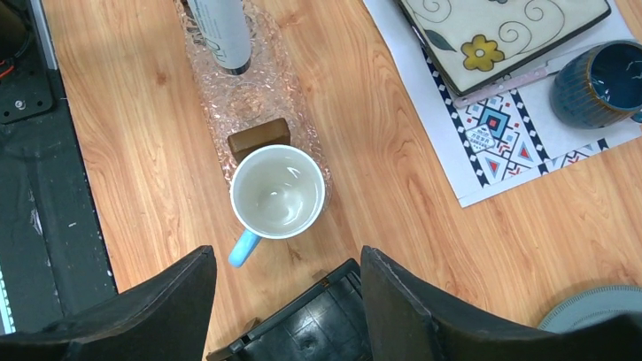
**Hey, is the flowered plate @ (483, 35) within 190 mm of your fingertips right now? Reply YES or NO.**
NO.

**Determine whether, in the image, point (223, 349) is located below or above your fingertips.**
Below.

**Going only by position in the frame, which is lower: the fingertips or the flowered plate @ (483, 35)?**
The fingertips.

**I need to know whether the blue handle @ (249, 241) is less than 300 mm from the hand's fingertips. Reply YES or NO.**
YES.

